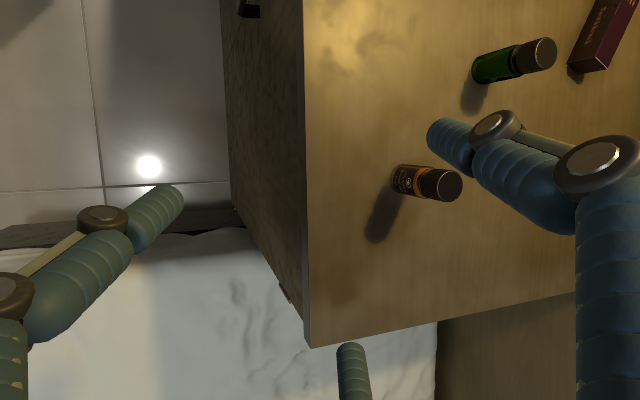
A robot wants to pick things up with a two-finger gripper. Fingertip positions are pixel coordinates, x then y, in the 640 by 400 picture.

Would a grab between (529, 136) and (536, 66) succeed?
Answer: No

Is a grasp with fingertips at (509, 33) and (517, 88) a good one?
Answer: Yes

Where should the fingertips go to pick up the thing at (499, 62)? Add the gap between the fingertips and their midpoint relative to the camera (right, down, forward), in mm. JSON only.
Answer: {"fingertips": [[506, 31], [513, 92]], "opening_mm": 46, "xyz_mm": [150, -108, 274]}

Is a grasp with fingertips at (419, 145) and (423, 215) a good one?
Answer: Yes

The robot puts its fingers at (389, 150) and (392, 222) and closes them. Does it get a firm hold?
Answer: No

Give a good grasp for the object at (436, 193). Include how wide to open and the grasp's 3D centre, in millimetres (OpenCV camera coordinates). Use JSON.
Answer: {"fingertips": [[416, 210], [427, 152]], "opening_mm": 45, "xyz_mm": [78, -14, 264]}

